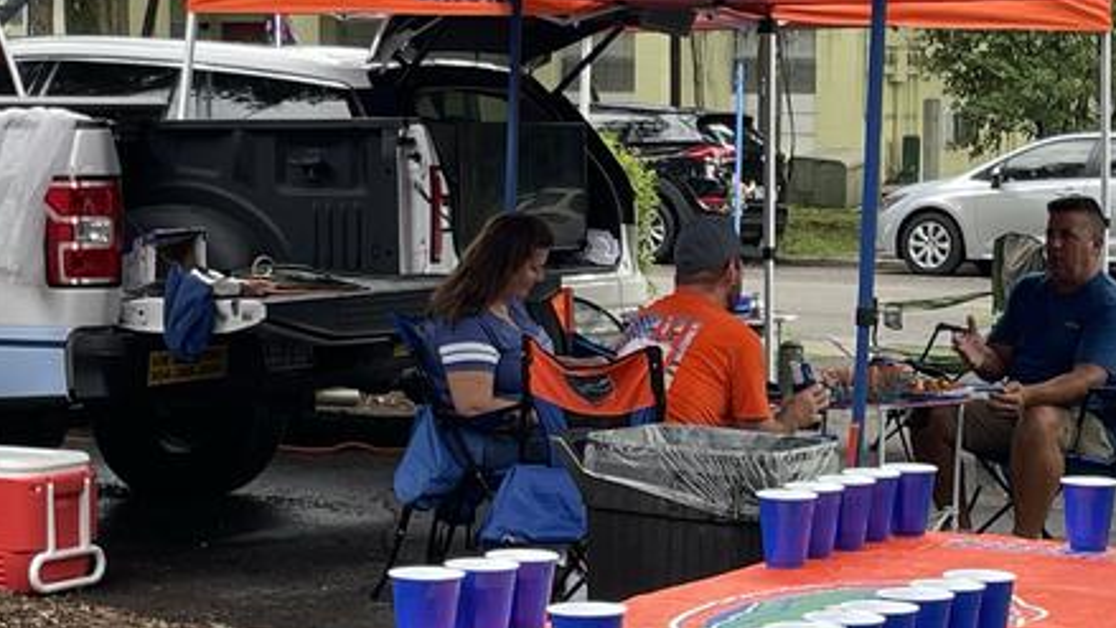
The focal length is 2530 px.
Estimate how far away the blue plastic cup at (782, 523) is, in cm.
492.2
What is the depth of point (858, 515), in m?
5.186
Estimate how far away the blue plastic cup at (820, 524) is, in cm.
506.6
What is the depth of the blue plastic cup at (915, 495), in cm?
535.9
